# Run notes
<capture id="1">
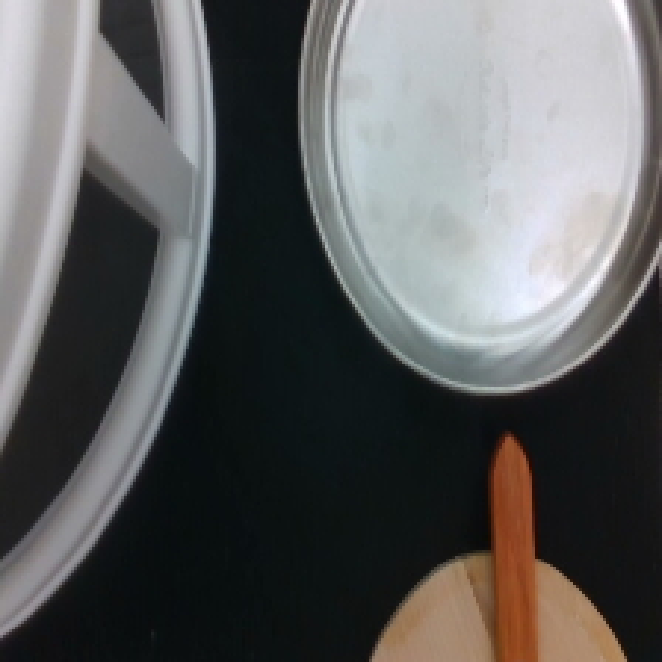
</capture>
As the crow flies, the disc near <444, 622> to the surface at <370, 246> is 113 millimetres.
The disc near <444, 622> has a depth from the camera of 313 millimetres.
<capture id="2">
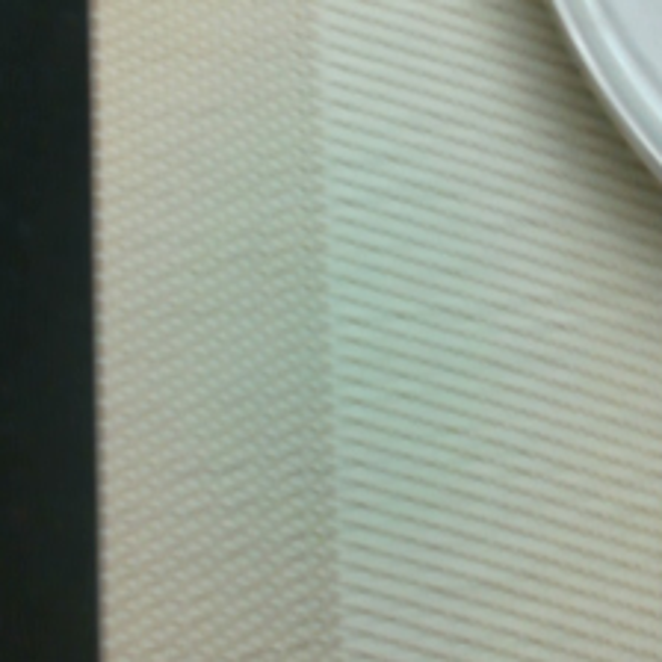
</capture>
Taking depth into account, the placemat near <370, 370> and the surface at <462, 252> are 24 millimetres apart.
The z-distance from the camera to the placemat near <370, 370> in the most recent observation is 140 millimetres.
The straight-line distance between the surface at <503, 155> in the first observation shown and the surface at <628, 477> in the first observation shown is 108 millimetres.
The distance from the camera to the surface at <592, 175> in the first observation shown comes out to 322 millimetres.
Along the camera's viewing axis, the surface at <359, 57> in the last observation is 145 millimetres out.
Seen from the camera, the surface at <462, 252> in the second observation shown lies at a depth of 143 millimetres.
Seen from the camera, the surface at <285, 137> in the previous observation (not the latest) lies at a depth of 324 millimetres.
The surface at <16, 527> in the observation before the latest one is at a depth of 309 millimetres.
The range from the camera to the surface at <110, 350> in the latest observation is 135 millimetres.
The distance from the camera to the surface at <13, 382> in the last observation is 132 millimetres.
